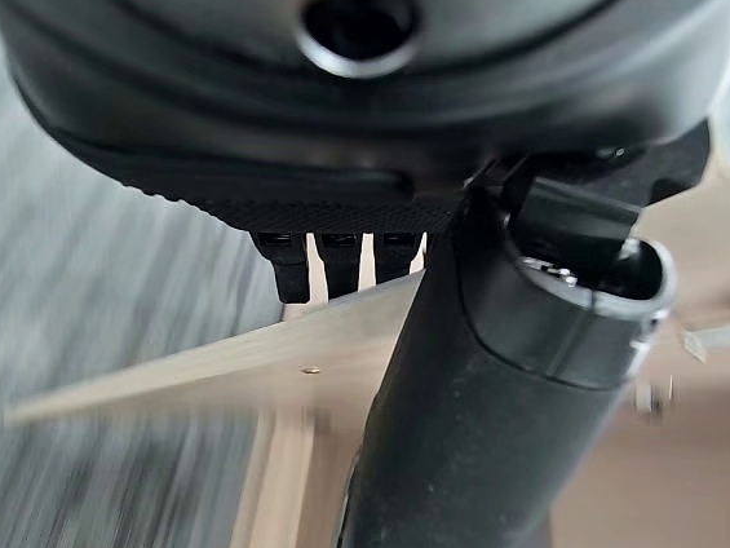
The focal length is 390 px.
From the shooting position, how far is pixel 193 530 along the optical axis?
66.6cm

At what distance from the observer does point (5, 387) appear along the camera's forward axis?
1.806 feet

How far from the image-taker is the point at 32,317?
1.958 ft

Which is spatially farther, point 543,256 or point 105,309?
point 105,309

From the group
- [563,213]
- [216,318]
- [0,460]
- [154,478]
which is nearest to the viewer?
[563,213]

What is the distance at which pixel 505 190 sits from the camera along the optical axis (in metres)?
0.057

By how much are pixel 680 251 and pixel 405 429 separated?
0.342 feet

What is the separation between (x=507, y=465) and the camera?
0.060 m

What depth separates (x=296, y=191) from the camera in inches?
2.57

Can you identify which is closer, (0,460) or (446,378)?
(446,378)

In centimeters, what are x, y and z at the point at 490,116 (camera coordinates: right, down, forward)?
(1.6, -2.0, 5.0)

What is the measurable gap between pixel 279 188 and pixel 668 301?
58 mm

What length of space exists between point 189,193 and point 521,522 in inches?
3.12

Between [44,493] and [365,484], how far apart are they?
70.1 centimetres

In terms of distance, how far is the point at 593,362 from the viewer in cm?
5.1

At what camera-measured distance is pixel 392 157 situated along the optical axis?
57mm

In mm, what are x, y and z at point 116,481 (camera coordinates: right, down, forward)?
(-388, 325, 611)

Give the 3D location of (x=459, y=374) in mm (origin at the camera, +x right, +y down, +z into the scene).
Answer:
(15, 16, 60)

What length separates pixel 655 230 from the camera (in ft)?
0.351

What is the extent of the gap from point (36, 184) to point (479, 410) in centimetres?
81.7

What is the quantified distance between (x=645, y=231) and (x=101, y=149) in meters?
0.118

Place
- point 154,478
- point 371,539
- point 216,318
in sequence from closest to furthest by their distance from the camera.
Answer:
point 371,539
point 154,478
point 216,318

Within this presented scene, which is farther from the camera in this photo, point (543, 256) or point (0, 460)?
point (0, 460)
